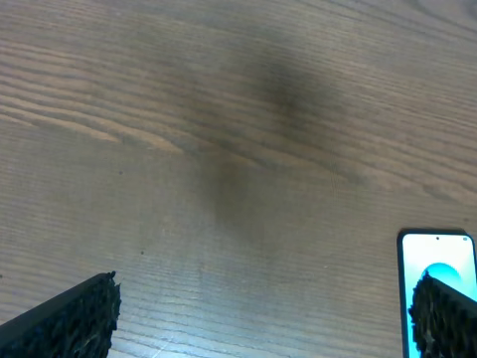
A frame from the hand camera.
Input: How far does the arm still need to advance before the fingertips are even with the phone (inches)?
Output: 6.8
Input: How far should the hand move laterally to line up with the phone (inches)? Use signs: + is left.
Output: -6.3
